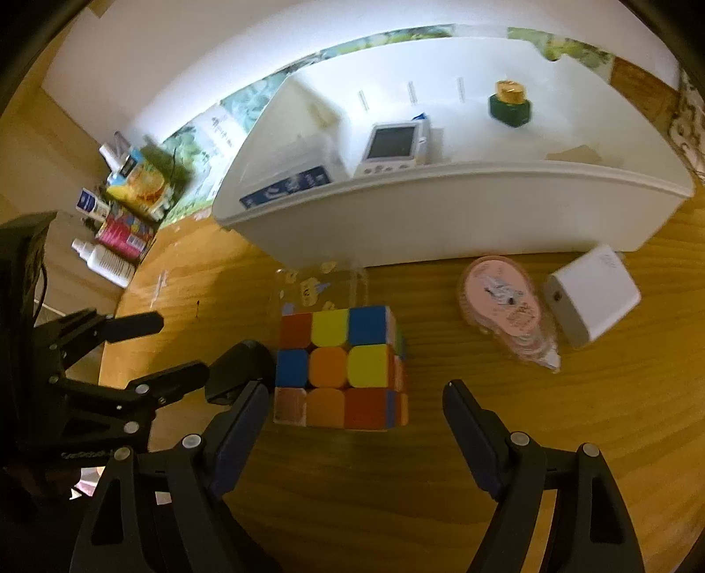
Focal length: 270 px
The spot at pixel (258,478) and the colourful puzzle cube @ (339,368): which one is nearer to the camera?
the colourful puzzle cube @ (339,368)
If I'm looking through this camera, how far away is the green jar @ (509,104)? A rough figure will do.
roughly 7 inches
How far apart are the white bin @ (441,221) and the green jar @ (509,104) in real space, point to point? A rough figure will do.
roughly 8 inches
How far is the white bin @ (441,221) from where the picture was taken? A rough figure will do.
roughly 5 inches
